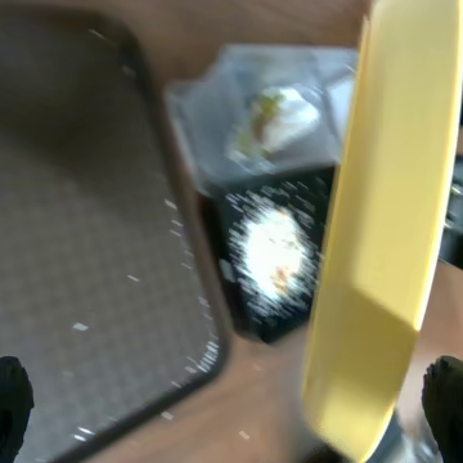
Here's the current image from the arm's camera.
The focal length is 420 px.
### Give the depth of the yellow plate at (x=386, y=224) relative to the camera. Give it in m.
0.11 m

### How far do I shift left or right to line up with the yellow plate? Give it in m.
right 0.04 m

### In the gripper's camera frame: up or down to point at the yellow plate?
up

